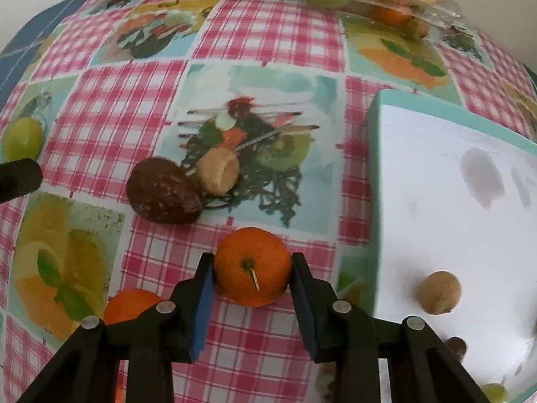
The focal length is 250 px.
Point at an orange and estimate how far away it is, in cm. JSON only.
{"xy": [247, 279], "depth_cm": 9.9}
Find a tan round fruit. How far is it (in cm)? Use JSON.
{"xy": [217, 172], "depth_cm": 12.6}
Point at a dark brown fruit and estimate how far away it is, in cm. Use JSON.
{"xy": [163, 196], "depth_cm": 12.0}
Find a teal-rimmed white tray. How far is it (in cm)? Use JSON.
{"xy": [377, 160], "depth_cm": 11.0}
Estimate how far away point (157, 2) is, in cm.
21.9
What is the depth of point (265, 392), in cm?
10.5
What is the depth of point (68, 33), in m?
0.221
